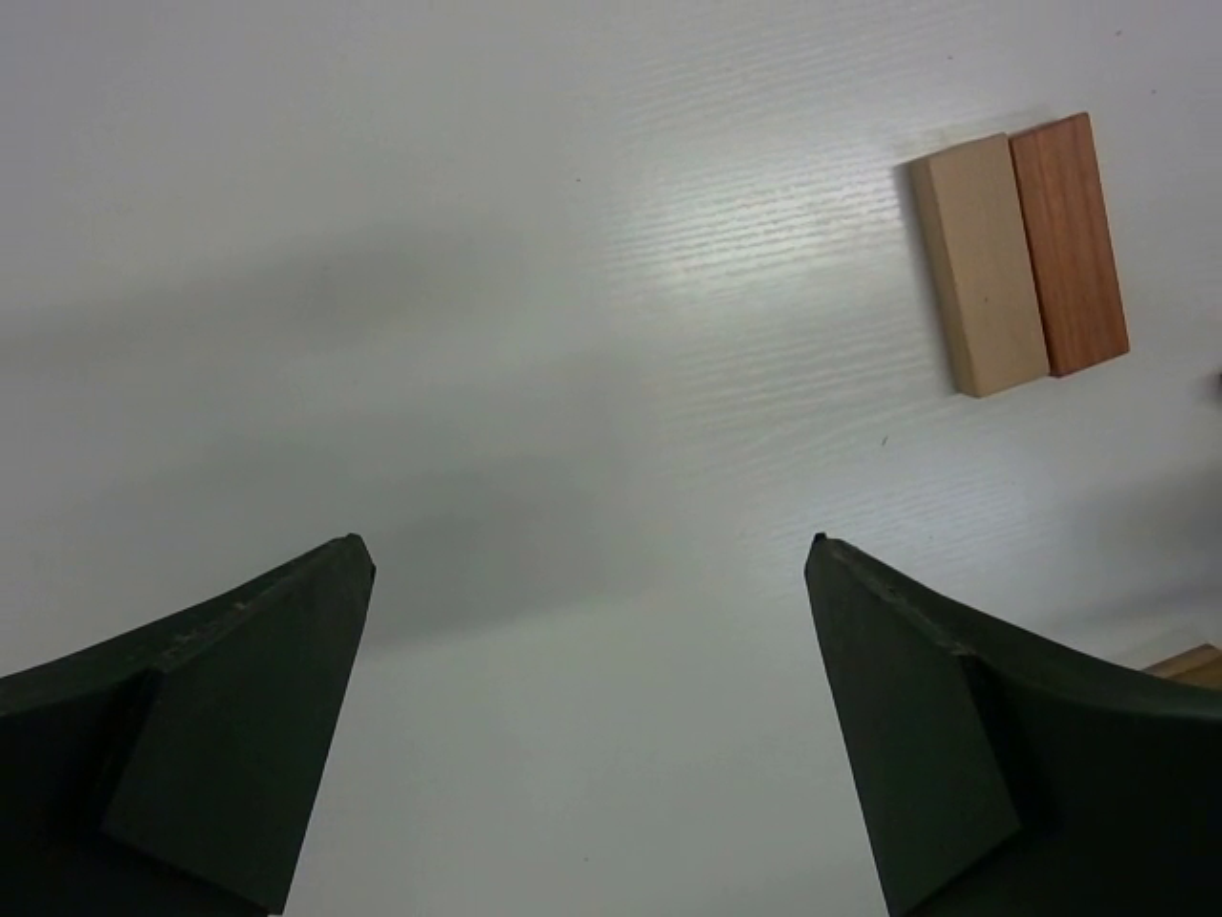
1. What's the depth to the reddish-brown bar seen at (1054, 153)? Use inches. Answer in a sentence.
The distance between the lens and the reddish-brown bar seen at (1054, 153) is 10.2 in.
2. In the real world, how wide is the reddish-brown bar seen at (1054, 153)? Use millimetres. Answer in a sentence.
The width across the reddish-brown bar seen at (1054, 153) works out to 31 mm.
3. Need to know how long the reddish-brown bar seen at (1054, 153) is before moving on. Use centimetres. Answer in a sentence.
Tip to tip, the reddish-brown bar seen at (1054, 153) measures about 8.8 cm.
